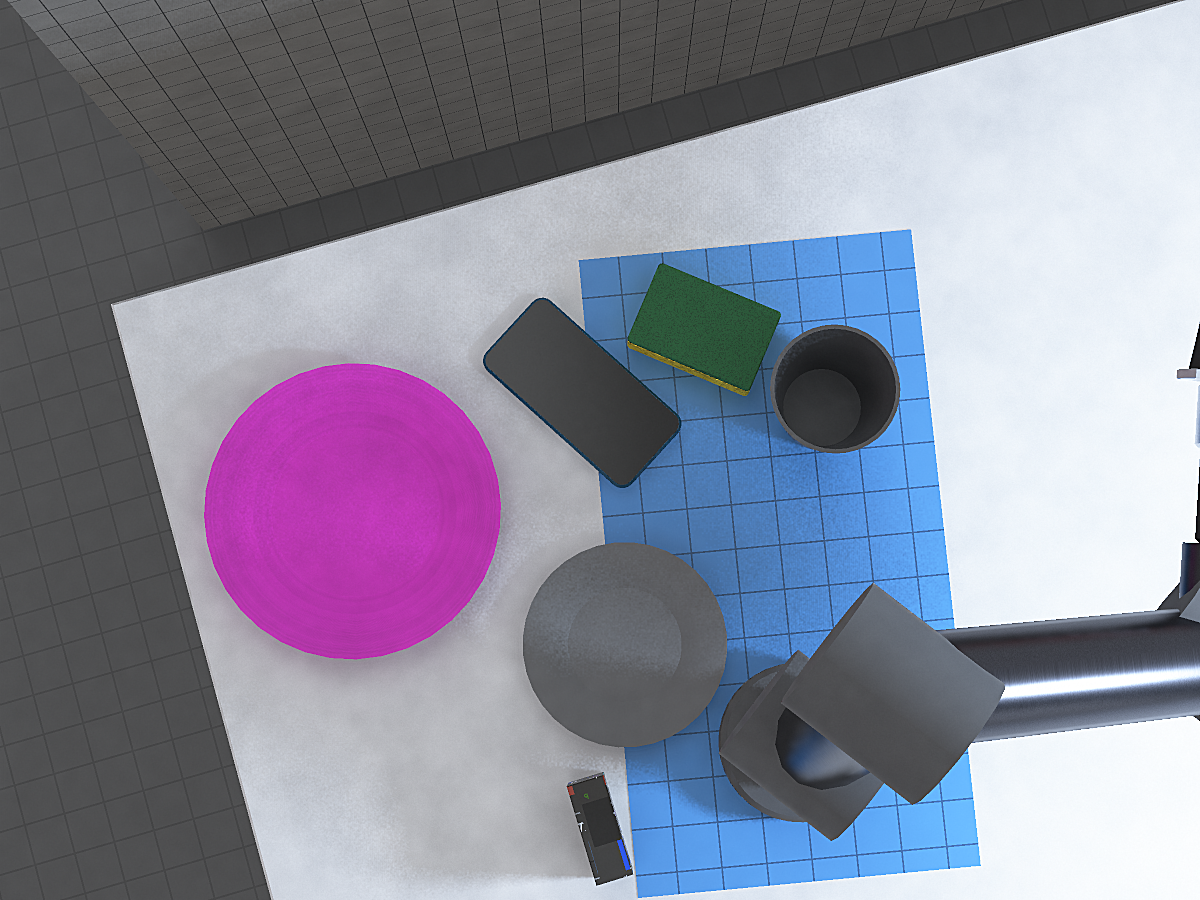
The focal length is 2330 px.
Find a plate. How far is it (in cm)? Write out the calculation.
Position in the image: (352, 511)
Opposite edges: (219, 577), (484, 445)
Span in pixels = √((484 - 219)² + (577 - 445)²) = 296 px
Physical span ≈ 21.5 cm
Depth = focal length · physical span / span in pixels = 2330 · 21.5 / 296 = 169.2 cm
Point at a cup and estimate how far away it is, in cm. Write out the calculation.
Position in the image: (835, 389)
Opposite edges: (799, 335), (870, 442)
Span in pixels = √((870 - 799)² + (442 - 335)²) = 128 px
Physical span ≈ 9.1 cm
Depth = focal length · physical span / span in pixels = 2330 · 9.1 / 128 = 165.6 cm
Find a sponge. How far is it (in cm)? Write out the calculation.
Position in the image: (703, 329)
Opposite edges: (642, 304), (764, 355)
Span in pixels = √((764 - 642)² + (355 - 304)²) = 132 px
Physical span ≈ 9.6 cm
Depth = focal length · physical span / span in pixels = 2330 · 9.6 / 132 = 169.5 cm
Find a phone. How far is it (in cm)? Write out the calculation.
Position in the image: (582, 392)
Opposite edges: (509, 327), (654, 457)
Span in pixels = √((654 - 509)² + (457 - 327)²) = 195 px
Physical span ≈ 14.5 cm
Depth = focal length · physical span / span in pixels = 2330 · 14.5 / 195 = 173.3 cm
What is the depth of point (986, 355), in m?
1.73
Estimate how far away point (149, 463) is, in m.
2.54
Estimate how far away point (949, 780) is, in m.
1.70
